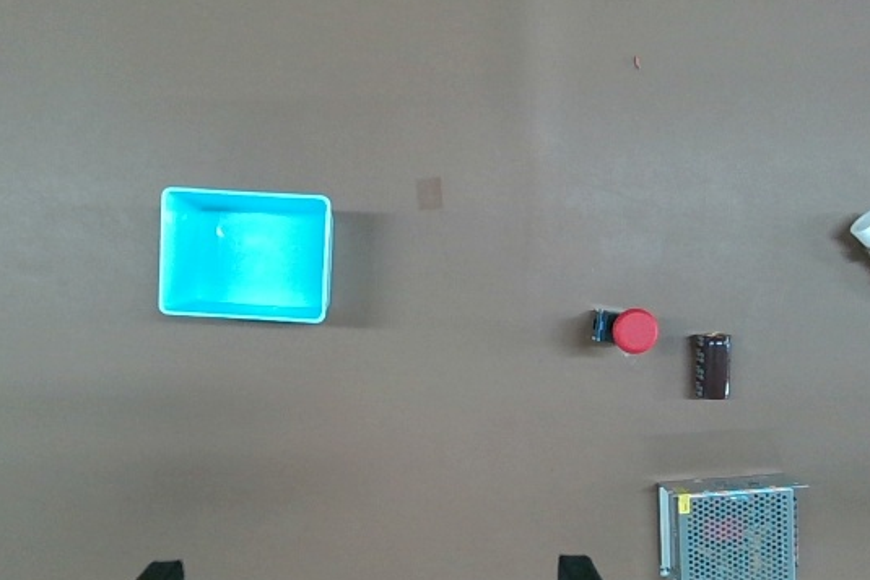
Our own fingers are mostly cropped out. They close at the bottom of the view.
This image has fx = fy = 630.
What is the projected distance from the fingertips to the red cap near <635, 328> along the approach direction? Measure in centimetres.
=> 37.3
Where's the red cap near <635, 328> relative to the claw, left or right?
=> right
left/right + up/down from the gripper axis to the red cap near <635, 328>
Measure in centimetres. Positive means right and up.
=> 19.6, 3.5
